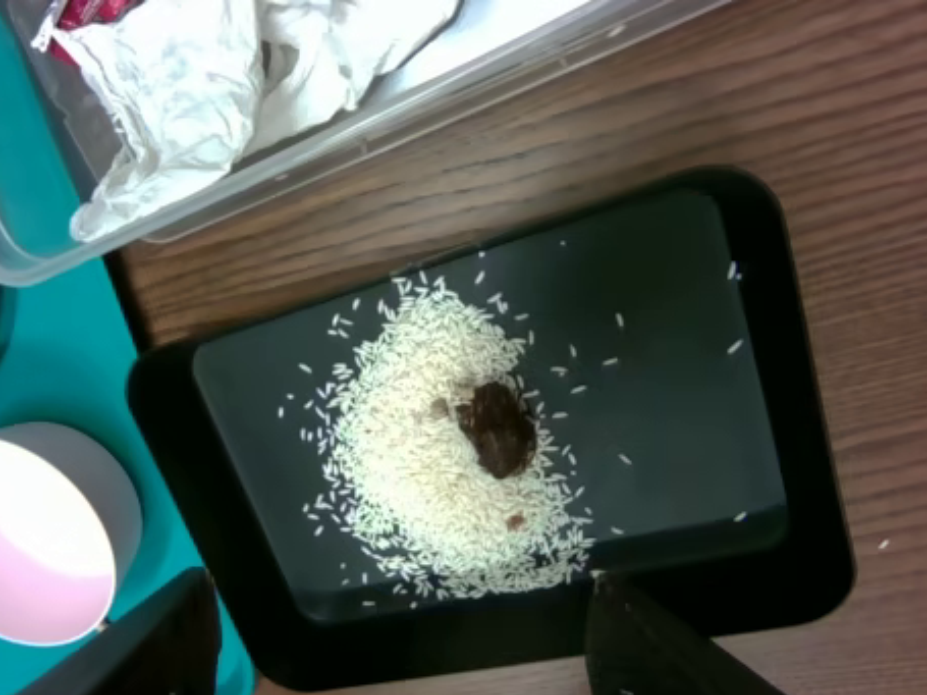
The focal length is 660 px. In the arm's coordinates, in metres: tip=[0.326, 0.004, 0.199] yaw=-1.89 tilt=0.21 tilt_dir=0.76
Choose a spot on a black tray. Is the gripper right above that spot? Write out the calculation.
Black tray: pixel (705, 410)
Where the gripper would land: (489, 295)
Offset right in the image ≈ 0.095 m
Offset up in the image ≈ -0.045 m
Image right, in the arm's axes = (cos(yaw), sin(yaw)) = (cos(-1.89), sin(-1.89)) = (-0.314, -0.949)
Image up, in the arm's axes = (-sin(yaw), cos(yaw)) = (0.949, -0.314)
Move = offset right · image right + offset up · image up = 0.095 · (-0.314, -0.949) + (-0.045) · (0.949, -0.314) = (-0.073, -0.076) m
New position = tip + move = (0.326, 0.004) + (-0.073, -0.076) = (0.253, -0.072) m
Length of the move = √((-0.073)² + (-0.076)²) = 0.105 m
Lined up (within 0.02 m)? 0.105 ≥ 0.02, so no
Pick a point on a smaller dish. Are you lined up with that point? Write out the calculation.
Smaller dish: pixel (19, 506)
Where the gripper would land: (489, 295)
Offset right in the image ≈ -0.238 m
Offset up in the image ≈ -0.120 m
Image right, in the arm's axes = (cos(yaw), sin(yaw)) = (cos(-1.89), sin(-1.89)) = (-0.314, -0.949)
Image up, in the arm's axes = (-sin(yaw), cos(yaw)) = (0.949, -0.314)
Move = offset right · image right + offset up · image up = -0.238 · (-0.314, -0.949) + (-0.120) · (0.949, -0.314) = (-0.039, 0.264) m
New position = tip + move = (0.326, 0.004) + (-0.039, 0.264) = (0.287, 0.268) m
Length of the move = √((-0.039)² + 0.264²) = 0.267 m
Lined up (within 0.02 m)? 0.267 ≥ 0.02, so no
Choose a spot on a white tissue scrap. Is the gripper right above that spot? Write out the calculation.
White tissue scrap: pixel (168, 62)
Where the gripper would land: (489, 295)
Offset right in the image ≈ -0.114 m
Offset up in the image ≈ 0.090 m
Image right, in the arm's axes = (cos(yaw), sin(yaw)) = (cos(-1.89), sin(-1.89)) = (-0.314, -0.949)
Image up, in the arm's axes = (-sin(yaw), cos(yaw)) = (0.949, -0.314)
Move = offset right · image right + offset up · image up = -0.114 · (-0.314, -0.949) + 0.090 · (0.949, -0.314) = (0.121, 0.080) m
New position = tip + move = (0.326, 0.004) + (0.121, 0.080) = (0.447, 0.084) m
Length of the move = √(0.121² + 0.080²) = 0.145 m
Lined up (within 0.02 m)? 0.145 ≥ 0.02, so no
